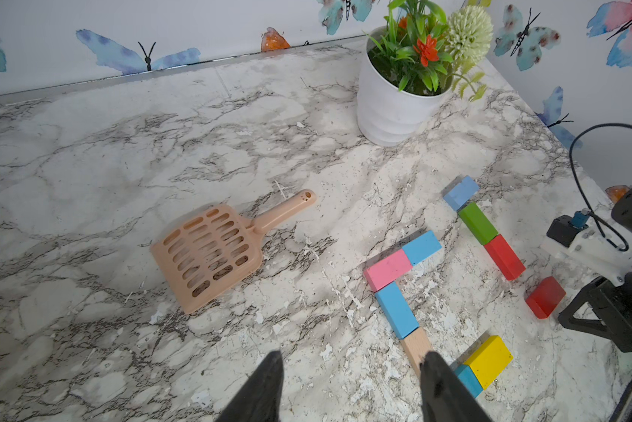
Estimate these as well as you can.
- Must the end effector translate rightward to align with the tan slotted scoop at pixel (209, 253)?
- No.
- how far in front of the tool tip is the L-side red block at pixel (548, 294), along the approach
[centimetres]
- 22.2 cm.
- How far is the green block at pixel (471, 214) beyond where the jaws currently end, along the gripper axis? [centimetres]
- 29.1 cm.
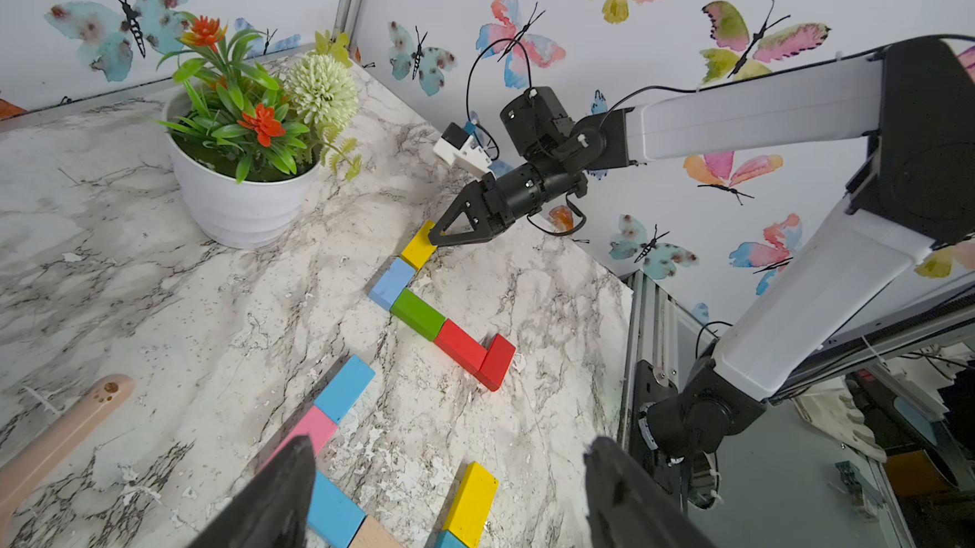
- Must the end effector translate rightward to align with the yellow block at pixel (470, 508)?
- Yes.
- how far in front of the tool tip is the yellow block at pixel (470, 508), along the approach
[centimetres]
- 13.6 cm.
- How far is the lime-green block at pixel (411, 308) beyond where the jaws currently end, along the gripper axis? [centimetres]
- 28.8 cm.
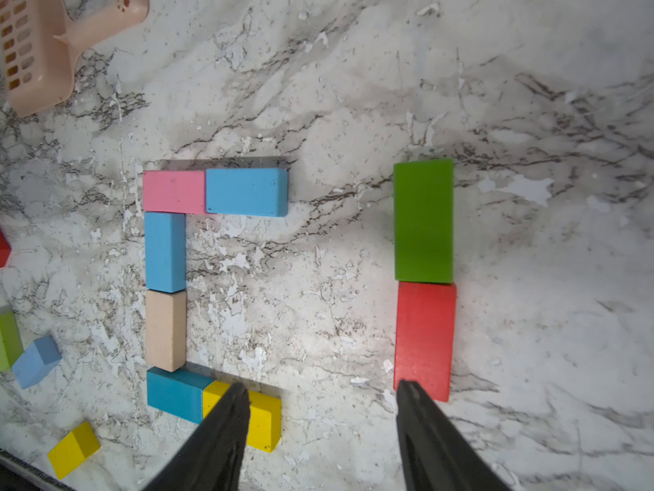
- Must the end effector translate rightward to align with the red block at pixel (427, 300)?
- Yes.
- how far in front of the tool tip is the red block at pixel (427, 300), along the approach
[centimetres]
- 5.9 cm.
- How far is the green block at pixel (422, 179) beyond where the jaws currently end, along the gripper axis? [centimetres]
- 8.1 cm.
